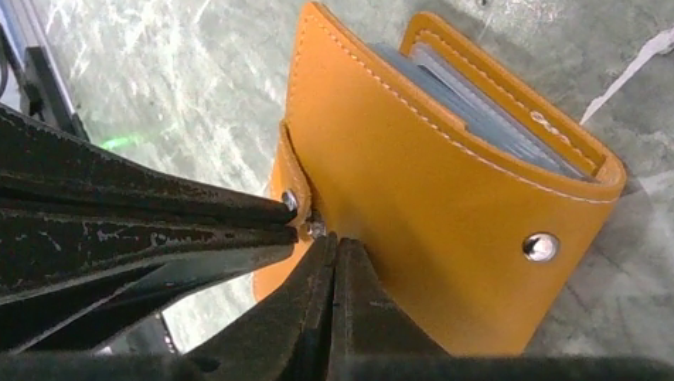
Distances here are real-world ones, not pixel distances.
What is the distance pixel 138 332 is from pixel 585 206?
1.177 feet

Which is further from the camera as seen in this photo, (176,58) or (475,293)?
(176,58)

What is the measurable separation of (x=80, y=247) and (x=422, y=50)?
8.4cm

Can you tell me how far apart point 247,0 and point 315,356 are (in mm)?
161

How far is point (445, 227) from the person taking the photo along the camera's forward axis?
0.406 feet

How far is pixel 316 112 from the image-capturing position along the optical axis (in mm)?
148

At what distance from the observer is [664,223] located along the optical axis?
11.0cm

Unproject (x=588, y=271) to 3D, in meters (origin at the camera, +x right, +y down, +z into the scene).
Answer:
(0.052, 0.017, 0.126)

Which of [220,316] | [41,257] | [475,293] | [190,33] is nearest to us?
[41,257]

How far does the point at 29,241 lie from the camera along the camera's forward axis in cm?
10.3

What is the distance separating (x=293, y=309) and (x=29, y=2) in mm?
474

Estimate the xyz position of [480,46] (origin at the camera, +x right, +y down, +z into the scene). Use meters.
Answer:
(0.032, -0.032, 0.136)

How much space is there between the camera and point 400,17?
15.5cm

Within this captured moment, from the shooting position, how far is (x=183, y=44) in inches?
10.37

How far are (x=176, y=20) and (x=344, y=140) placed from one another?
156 millimetres

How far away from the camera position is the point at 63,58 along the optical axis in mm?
434

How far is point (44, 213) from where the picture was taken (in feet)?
0.352

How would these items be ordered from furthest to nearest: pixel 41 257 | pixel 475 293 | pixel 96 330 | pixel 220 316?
pixel 220 316, pixel 96 330, pixel 475 293, pixel 41 257

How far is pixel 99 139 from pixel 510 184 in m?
0.345

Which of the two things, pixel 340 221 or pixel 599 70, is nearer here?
pixel 599 70

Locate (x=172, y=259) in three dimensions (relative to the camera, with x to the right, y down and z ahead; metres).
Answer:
(-0.033, 0.014, 0.126)

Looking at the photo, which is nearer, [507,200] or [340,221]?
[507,200]

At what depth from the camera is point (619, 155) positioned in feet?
0.376
